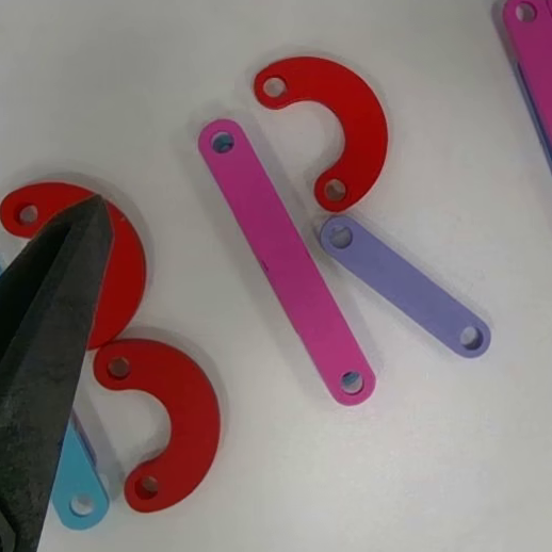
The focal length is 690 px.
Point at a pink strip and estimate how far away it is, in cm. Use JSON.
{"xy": [225, 147], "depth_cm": 28.9}
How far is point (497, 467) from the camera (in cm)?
30.1
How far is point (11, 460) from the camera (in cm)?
8.0
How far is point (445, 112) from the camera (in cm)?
30.2
